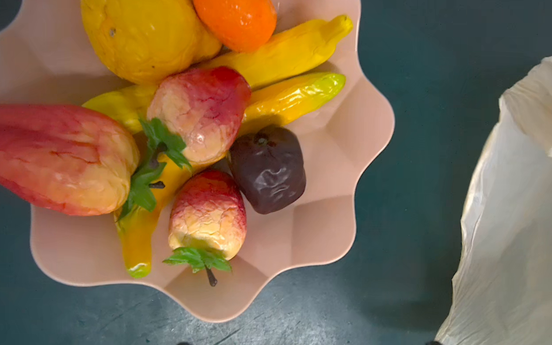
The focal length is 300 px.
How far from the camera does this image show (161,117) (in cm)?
17.7

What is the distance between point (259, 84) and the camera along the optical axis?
0.756 feet

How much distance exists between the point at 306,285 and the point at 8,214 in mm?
230

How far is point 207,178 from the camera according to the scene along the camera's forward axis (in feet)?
0.701

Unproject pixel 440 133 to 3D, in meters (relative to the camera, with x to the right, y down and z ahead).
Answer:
(0.180, -0.039, 0.308)

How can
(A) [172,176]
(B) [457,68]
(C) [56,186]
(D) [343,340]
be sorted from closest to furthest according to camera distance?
(C) [56,186] → (A) [172,176] → (D) [343,340] → (B) [457,68]

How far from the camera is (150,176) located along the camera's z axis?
0.183 metres

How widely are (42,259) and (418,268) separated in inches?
12.23

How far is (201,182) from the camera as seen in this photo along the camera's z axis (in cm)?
20.9

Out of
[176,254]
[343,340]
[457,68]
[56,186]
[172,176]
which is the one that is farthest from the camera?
[457,68]

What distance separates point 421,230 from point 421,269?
3.9 cm

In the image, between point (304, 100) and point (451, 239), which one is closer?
point (304, 100)

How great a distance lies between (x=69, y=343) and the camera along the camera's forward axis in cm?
23.1

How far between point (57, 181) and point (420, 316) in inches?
12.98

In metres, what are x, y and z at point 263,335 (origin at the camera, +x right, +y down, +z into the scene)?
(-0.011, 0.139, 0.261)

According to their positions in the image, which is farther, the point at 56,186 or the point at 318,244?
the point at 318,244

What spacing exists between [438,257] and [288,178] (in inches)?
8.47

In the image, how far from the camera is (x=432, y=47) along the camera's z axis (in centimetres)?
30.8

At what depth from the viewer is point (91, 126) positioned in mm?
171

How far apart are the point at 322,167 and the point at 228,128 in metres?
0.092

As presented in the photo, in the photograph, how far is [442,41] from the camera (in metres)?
0.311

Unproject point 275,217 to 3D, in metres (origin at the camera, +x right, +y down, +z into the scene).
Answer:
(0.000, 0.035, 0.241)

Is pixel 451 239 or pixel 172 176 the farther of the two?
pixel 451 239
